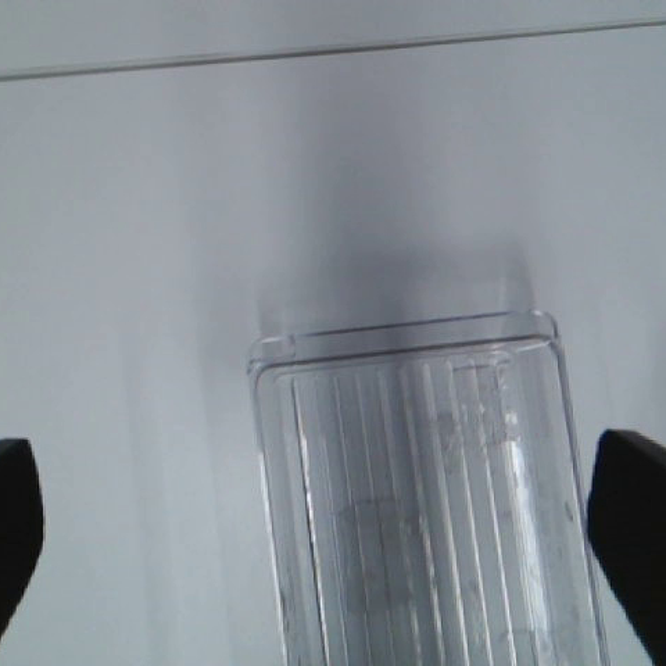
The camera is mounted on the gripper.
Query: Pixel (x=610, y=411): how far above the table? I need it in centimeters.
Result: ~0.0 cm
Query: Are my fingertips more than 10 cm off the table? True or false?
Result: True
